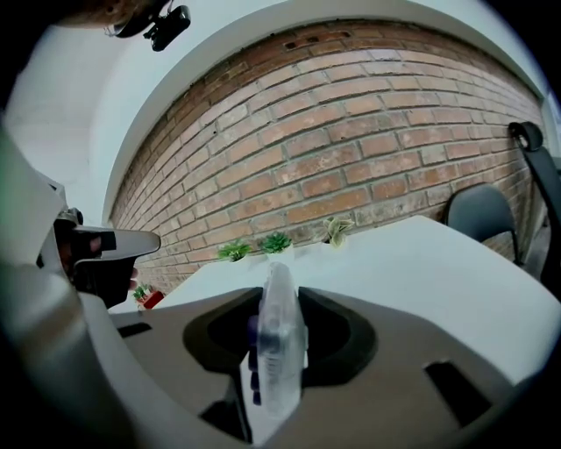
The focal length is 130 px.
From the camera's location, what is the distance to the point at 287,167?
0.335 m

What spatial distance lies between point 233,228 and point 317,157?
0.336m

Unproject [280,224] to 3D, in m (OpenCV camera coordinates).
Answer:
(-0.002, 0.006, 0.386)

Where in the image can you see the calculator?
[279, 338]

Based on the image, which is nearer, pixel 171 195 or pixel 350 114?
pixel 350 114

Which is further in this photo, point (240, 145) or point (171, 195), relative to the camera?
point (171, 195)

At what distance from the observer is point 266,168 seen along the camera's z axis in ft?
1.152

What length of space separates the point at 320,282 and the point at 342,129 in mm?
358

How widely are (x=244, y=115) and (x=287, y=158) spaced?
18.9cm

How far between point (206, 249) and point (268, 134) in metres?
0.476

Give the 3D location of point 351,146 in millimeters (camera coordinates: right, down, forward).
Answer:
(176, -193, 281)

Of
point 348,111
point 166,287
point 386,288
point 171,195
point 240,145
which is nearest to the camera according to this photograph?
point 386,288

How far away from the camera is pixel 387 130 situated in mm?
242

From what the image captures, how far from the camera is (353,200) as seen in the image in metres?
0.318

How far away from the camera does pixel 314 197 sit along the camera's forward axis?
1.120 feet

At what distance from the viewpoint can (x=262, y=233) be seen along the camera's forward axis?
40.9cm

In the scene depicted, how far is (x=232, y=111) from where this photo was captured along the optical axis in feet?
1.050

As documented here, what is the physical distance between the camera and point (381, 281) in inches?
6.73

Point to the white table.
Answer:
(421, 264)
